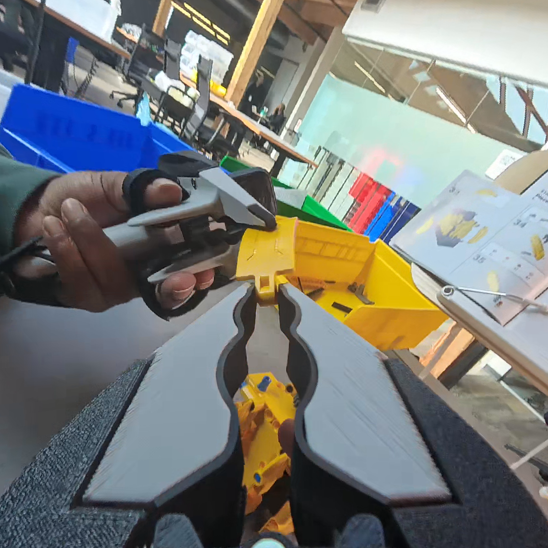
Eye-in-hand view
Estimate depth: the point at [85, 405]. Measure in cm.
25.0 cm
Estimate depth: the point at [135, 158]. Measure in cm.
73.0 cm
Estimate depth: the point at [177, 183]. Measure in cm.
22.3 cm
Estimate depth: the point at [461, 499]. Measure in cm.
5.9 cm
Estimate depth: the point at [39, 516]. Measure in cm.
5.5 cm
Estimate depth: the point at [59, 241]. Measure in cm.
21.1 cm
